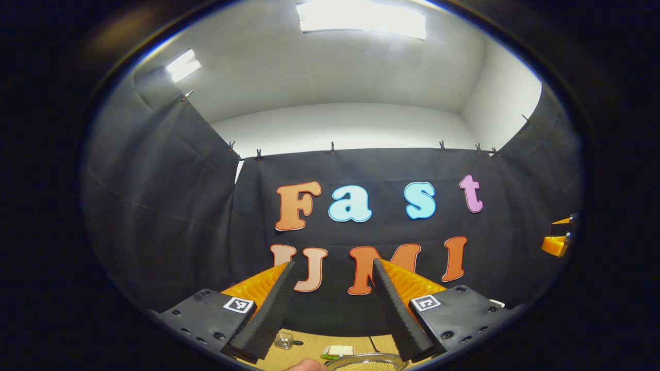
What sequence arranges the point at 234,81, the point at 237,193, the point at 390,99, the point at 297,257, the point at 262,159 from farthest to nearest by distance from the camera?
the point at 390,99, the point at 234,81, the point at 262,159, the point at 237,193, the point at 297,257

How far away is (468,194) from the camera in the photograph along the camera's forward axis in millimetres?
741

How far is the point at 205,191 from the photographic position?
0.738 metres

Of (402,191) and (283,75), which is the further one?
(283,75)

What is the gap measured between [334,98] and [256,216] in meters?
2.298

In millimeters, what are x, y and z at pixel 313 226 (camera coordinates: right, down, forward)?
(-86, 245, 842)

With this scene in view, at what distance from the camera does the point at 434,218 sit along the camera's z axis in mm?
732

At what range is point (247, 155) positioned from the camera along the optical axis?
1296 mm

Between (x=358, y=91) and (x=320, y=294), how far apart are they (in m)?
2.674

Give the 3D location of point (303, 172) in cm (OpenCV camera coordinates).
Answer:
(-17.3, -10.7, 107.3)

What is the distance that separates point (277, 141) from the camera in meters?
2.116

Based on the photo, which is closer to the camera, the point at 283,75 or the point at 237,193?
the point at 237,193

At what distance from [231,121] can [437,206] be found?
342.2 centimetres

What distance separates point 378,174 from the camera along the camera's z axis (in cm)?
95.3

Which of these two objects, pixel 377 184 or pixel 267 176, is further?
pixel 267 176

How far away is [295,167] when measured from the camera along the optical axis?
1114 millimetres

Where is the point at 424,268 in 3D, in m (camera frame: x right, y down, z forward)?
(0.464, 0.460, 0.610)

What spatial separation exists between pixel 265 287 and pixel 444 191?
1.018 metres

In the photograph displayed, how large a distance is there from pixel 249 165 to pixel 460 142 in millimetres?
2535

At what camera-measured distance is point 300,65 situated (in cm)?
152.6

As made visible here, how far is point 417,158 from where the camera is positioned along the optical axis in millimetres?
959

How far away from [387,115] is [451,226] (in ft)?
6.714

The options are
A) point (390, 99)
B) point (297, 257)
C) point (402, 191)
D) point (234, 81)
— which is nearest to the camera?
point (297, 257)
